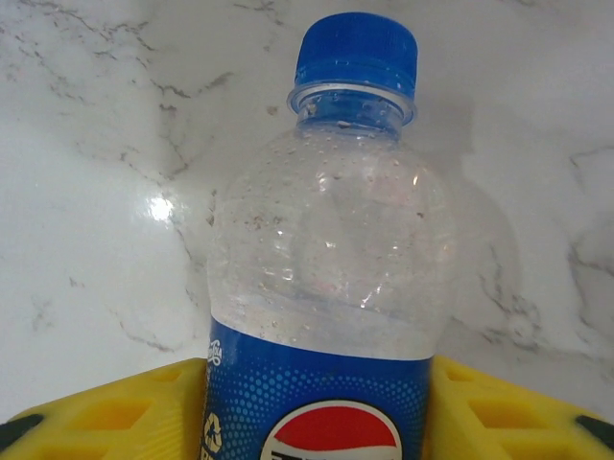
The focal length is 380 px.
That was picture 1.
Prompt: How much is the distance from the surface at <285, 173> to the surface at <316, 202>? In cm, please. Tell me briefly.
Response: Around 1.0 centimeters, point to point.

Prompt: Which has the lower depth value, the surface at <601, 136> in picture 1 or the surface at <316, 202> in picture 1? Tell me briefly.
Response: the surface at <316, 202> in picture 1

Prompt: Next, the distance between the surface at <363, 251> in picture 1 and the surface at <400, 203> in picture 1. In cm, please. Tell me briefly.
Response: Approximately 1.3 centimeters.

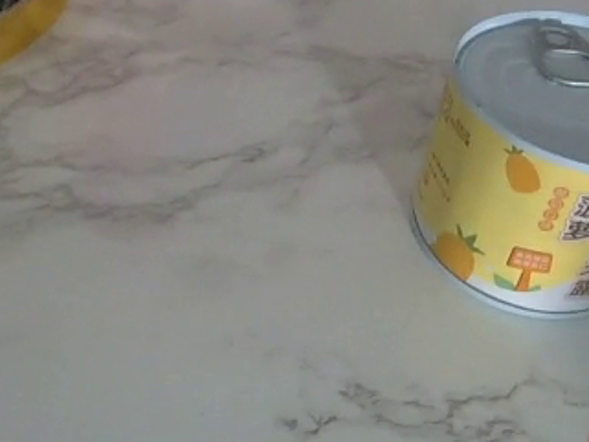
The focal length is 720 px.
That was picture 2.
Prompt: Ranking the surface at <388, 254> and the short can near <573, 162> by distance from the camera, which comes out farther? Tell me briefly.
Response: The surface at <388, 254> lies farther out.

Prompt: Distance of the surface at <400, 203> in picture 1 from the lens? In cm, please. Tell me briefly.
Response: About 7.7 centimeters.

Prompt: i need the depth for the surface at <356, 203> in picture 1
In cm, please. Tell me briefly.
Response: About 7.5 centimeters.

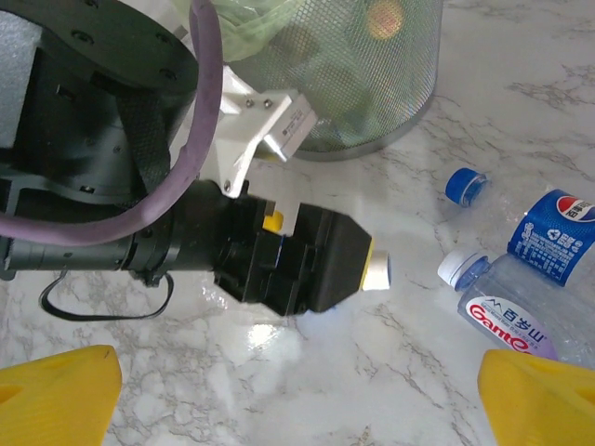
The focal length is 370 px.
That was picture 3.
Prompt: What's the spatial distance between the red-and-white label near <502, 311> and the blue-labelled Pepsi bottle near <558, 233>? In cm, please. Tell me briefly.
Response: Best guess: 6.4 centimeters.

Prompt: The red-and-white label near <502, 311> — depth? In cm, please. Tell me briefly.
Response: The camera is 22.6 centimeters from the red-and-white label near <502, 311>.

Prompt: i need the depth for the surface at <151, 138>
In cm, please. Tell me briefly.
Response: Close to 12.8 centimeters.

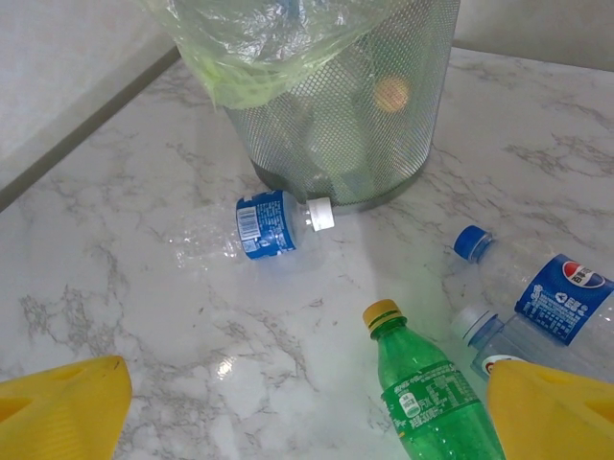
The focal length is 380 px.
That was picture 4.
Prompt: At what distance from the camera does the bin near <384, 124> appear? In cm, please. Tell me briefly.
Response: Estimated at 31.8 centimeters.

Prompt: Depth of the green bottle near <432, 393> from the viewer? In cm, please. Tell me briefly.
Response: Roughly 24.0 centimeters.

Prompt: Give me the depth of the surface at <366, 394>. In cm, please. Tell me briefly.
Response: Depth: 30.3 centimeters.

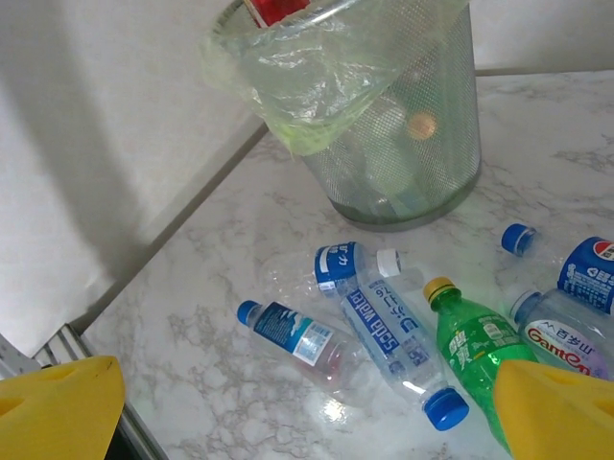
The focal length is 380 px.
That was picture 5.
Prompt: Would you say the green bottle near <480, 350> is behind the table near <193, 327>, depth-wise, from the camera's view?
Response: No.

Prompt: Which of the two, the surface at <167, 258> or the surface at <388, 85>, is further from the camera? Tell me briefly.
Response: I'd go with the surface at <167, 258>.

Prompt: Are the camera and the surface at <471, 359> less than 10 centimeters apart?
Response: No.

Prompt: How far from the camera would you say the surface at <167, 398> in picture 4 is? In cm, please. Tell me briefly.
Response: Roughly 33.0 centimeters from the viewpoint.

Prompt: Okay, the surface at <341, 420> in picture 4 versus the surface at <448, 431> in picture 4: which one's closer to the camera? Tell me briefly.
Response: the surface at <448, 431> in picture 4

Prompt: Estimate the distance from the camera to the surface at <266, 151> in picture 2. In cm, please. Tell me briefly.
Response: Roughly 27.0 centimeters.

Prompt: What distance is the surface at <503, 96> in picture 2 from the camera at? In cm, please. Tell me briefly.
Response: Roughly 20.6 centimeters.

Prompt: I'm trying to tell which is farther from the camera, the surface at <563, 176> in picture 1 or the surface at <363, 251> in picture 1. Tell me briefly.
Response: The surface at <563, 176> in picture 1 is further away.

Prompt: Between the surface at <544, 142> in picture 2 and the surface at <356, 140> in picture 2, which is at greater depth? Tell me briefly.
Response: The surface at <356, 140> in picture 2 is more distant.

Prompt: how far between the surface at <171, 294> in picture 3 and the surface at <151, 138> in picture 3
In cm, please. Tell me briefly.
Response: Approximately 27.1 centimeters.

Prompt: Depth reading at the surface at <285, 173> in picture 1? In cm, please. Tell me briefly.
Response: 7.9 centimeters, roughly.

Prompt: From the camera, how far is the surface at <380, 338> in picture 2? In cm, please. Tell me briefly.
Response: It's about 22.1 centimeters away.

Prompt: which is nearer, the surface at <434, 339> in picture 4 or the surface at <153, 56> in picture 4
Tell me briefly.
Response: Closer: the surface at <434, 339> in picture 4

